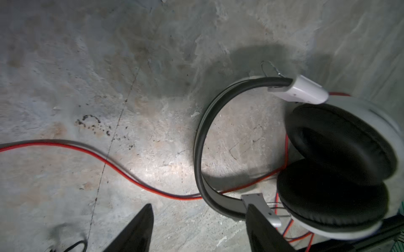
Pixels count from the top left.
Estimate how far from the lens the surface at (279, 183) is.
It's 7.8 inches away.
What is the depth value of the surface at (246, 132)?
Looks like 7.5 inches.
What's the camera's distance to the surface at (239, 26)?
I'd say 6.0 inches.
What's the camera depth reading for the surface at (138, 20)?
I'd estimate 5.1 inches.
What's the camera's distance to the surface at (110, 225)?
7.0 inches, roughly.
